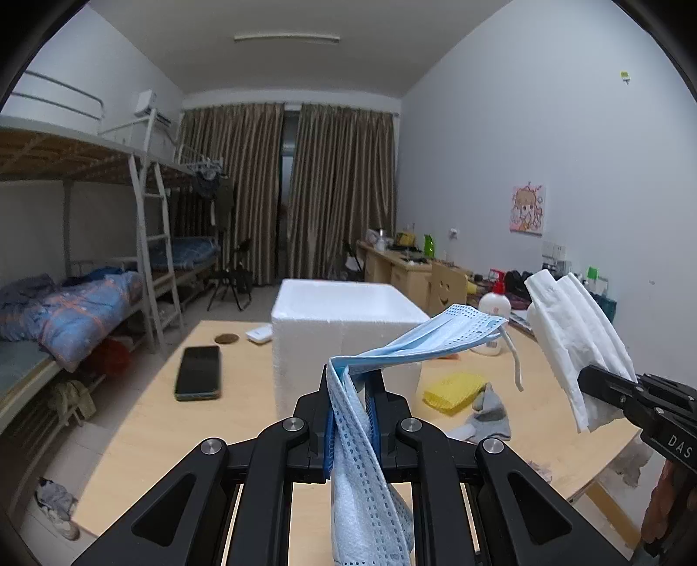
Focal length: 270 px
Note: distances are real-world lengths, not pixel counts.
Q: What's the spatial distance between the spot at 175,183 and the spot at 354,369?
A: Taking depth into account, the spot at 175,183 and the spot at 354,369 are 3.53 m apart.
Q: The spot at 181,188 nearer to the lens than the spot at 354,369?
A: nope
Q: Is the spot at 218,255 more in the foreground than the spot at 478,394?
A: nope
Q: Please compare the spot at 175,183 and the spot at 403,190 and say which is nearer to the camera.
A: Measured from the camera, the closer of the spot at 175,183 and the spot at 403,190 is the spot at 175,183.
